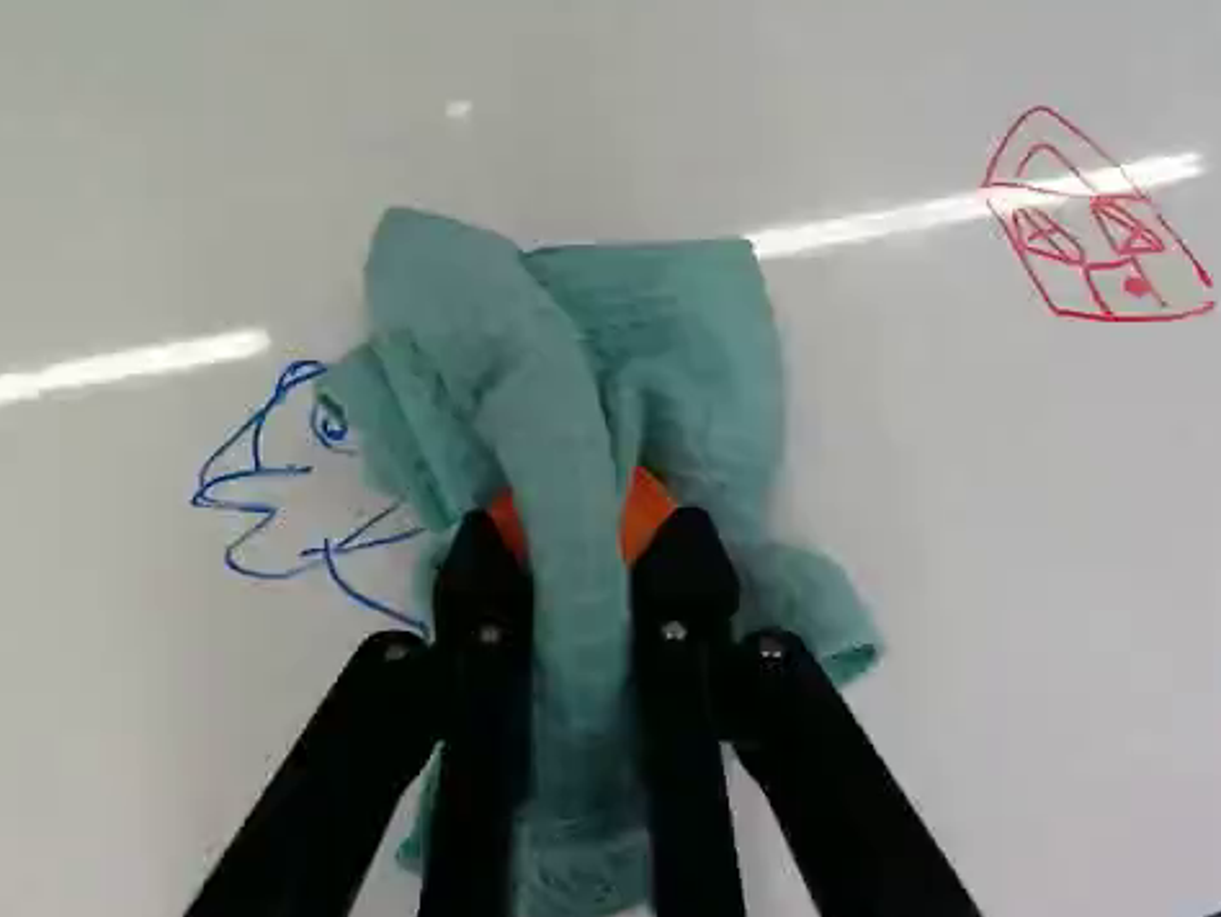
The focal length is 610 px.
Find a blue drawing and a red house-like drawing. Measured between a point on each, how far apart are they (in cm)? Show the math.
Blue drawing: pixel (287, 493), depth: about 21.6 cm
Red house-like drawing: pixel (1101, 243), depth: about 24.0 cm
Offset in the image plane: about 32.4 cm
Depth offset = 24.0 - 21.6 = 2.4 cm
Total distance = sqrt(offset in the image plane^2 + depth offset^2) = sqrt(32.4^2 + 2.4^2) = 32.5 cm
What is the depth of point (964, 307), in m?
0.23
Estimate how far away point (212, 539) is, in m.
0.21
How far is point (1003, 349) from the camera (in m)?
0.23
